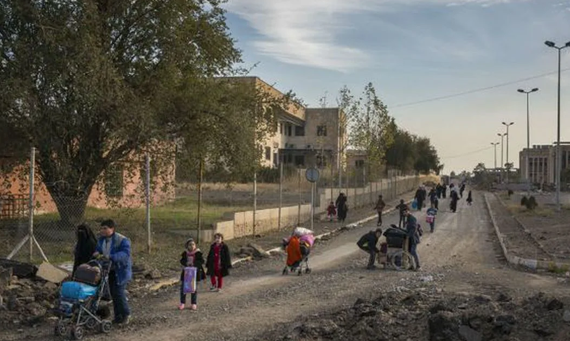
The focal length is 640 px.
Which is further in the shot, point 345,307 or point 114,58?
point 114,58

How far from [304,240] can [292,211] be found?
1234cm

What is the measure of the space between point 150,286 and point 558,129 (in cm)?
3787

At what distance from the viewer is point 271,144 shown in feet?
226

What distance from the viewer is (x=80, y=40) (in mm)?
15250

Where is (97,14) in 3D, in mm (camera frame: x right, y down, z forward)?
(-4817, -4021, 16570)

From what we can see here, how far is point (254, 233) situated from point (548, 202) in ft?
127

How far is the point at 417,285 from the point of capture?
1267 cm

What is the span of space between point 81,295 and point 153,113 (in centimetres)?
1007

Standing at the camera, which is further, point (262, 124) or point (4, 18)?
point (262, 124)

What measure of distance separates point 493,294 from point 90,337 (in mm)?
7189

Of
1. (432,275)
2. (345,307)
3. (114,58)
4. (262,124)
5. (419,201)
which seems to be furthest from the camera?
(419,201)

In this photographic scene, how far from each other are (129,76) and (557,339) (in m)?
14.0

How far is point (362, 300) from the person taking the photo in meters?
10.3

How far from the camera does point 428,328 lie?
7.95 m

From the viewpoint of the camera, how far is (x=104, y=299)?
902 cm

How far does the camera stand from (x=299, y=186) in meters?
27.7

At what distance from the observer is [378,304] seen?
31.8ft

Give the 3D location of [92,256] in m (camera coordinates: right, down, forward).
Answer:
(-2.77, 1.23, 9.25)

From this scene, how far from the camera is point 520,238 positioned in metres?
23.9

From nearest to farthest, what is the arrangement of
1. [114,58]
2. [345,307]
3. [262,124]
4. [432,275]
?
1. [345,307]
2. [432,275]
3. [114,58]
4. [262,124]

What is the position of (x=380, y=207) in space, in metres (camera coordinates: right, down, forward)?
(4.28, 1.65, 28.94)

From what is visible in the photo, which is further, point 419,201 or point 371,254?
point 419,201
